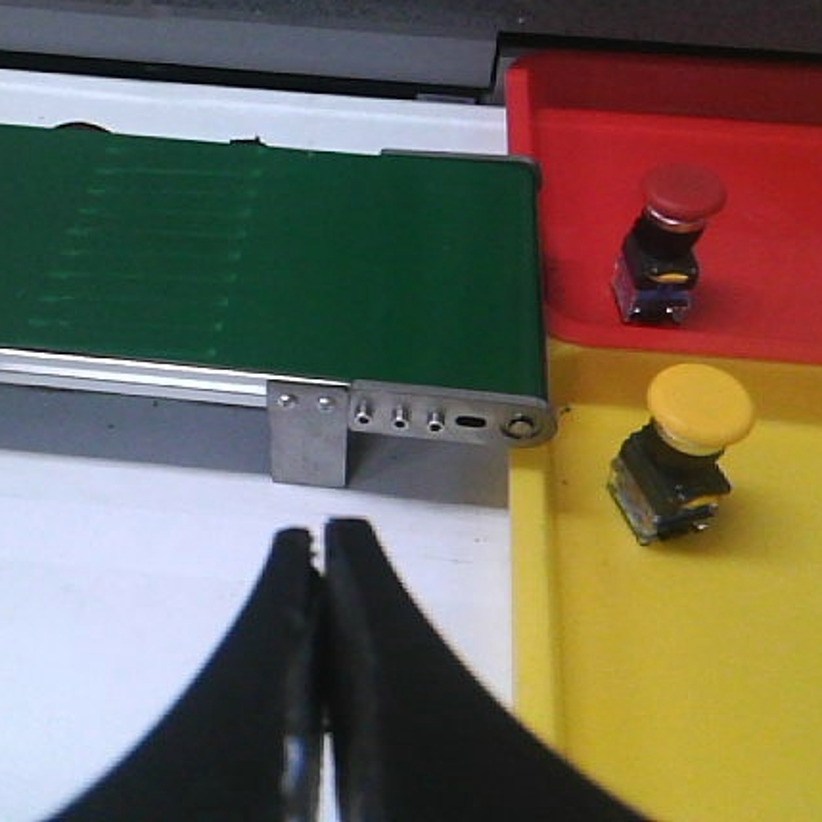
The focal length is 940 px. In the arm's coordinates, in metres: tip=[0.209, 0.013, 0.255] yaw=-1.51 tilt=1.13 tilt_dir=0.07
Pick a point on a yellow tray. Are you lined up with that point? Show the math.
Yellow tray: pixel (734, 669)
Spot straight below the gripper: below the image
Gap right in the image ≈ 0.146 m
Gap up in the image ≈ 0.103 m
Image right, in the arm's axes = (cos(yaw), sin(yaw)) = (cos(-1.51), sin(-1.51)) = (0.061, -0.998)
Image up, in the arm's axes = (-sin(yaw), cos(yaw)) = (0.998, 0.061)
Move = gap right × image right + gap up × image up = 0.146 × (0.061, -0.998) + 0.103 × (0.998, 0.061) = (0.112, -0.139) m
New position = tip + move = (0.209, 0.013) + (0.112, -0.139) = (0.321, -0.126) m
Length of the move = √(0.112² + (-0.139)²) = 0.179 m
Lined up (within 0.02 m)? 0.179 ≥ 0.02, so no
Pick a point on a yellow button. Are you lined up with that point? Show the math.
Yellow button: pixel (700, 409)
Spot straight below the gripper: below the image
Gap right in the image ≈ 0.132 m
Gap up in the image ≈ 0.166 m
Image right, in the arm's axes = (cos(yaw), sin(yaw)) = (cos(-1.51), sin(-1.51)) = (0.061, -0.998)
Image up, in the arm's axes = (-sin(yaw), cos(yaw)) = (0.998, 0.061)
Move = gap right × image right + gap up × image up = 0.132 × (0.061, -0.998) + 0.166 × (0.998, 0.061) = (0.174, -0.122) m
New position = tip + move = (0.209, 0.013) + (0.174, -0.122) = (0.383, -0.109) m
Length of the move = √(0.174² + (-0.122)²) = 0.213 m
Lined up (within 0.02 m)? 0.213 ≥ 0.02, so no
